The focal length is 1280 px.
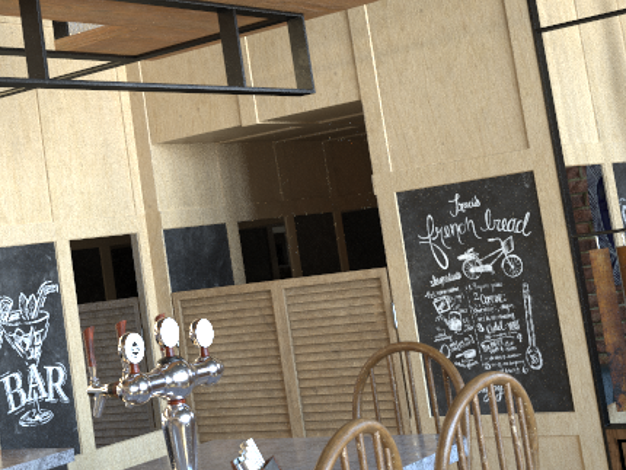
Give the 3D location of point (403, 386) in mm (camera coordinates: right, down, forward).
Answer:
(305, 514, 4563)

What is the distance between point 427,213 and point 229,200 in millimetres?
1244

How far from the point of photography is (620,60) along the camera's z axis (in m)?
4.93

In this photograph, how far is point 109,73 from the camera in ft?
16.5

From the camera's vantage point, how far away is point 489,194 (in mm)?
4351

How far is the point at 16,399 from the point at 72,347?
33cm

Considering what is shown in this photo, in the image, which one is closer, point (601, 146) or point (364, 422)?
point (364, 422)

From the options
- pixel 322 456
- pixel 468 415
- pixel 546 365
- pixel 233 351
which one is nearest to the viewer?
pixel 322 456

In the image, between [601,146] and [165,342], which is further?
[601,146]

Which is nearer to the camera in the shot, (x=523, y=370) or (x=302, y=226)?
(x=523, y=370)

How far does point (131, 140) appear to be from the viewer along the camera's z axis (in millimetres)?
5083

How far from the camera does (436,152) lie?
4.44 metres

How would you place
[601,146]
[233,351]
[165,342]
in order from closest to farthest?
[165,342] < [601,146] < [233,351]

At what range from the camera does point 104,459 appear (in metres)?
4.73

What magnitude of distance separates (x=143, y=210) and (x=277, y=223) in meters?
0.85

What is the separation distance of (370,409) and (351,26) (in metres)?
1.35

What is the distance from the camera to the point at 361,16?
4.53 metres

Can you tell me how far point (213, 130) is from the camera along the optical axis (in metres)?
4.91

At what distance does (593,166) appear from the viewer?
452 cm

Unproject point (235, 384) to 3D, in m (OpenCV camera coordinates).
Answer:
(-0.30, 0.57, 4.95)

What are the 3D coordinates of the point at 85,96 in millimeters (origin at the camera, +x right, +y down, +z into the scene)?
(-878, -531, 4885)

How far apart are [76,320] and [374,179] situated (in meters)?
1.20

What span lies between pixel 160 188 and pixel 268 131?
523 mm
